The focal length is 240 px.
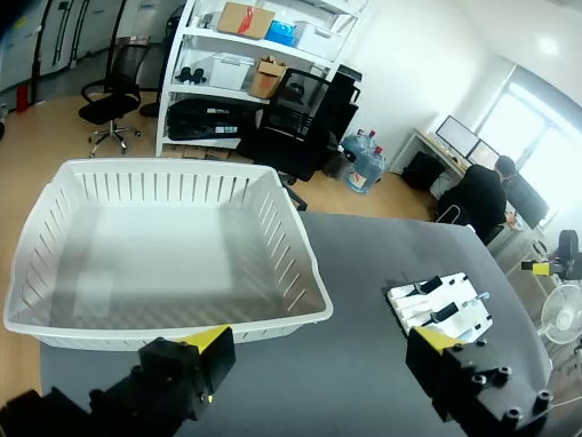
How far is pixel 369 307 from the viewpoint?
1.067 ft

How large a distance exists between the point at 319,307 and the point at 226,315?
0.361 feet

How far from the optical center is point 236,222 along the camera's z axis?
1.192ft

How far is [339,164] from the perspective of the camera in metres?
2.20

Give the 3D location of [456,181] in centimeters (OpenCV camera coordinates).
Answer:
(216.2, -54.9, 261.5)

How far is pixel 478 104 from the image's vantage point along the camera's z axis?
2.27 meters

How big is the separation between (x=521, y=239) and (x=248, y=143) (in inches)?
109.88

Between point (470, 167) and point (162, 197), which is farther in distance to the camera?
point (470, 167)

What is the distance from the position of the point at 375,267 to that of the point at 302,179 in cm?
102.6

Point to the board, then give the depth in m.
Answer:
(437, 300), 0.373 m

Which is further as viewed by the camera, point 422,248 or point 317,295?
point 422,248

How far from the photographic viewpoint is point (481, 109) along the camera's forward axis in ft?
7.33

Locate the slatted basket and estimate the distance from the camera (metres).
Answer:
(161,248), 0.288 metres

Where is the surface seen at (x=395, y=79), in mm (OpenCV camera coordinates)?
(1048, -1523, 2092)

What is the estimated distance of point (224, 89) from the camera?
144.7cm

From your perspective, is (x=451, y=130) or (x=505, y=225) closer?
(x=505, y=225)

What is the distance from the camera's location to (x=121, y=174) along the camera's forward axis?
28.5 centimetres

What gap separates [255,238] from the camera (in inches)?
13.86

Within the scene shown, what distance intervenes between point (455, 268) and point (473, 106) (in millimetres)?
3246
